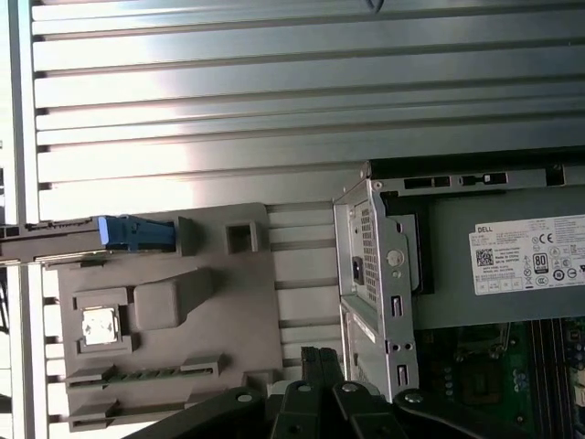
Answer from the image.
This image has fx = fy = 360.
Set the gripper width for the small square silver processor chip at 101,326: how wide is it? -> 1.4 inches
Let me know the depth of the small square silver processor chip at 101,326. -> 13.8 inches
